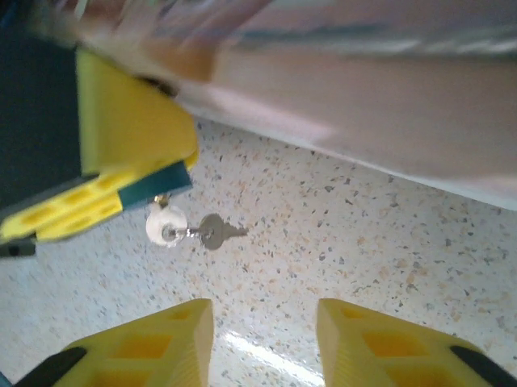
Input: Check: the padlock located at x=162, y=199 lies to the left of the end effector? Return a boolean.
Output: true
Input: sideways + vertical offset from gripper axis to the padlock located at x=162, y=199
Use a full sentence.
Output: To center the padlock located at x=162, y=199 on the tool axis, the gripper moves 3.5 centimeters left and 2.3 centimeters up.
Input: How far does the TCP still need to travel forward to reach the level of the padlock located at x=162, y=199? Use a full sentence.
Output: Along where the gripper points, the separation between its tips and the padlock located at x=162, y=199 is 3.0 centimeters.
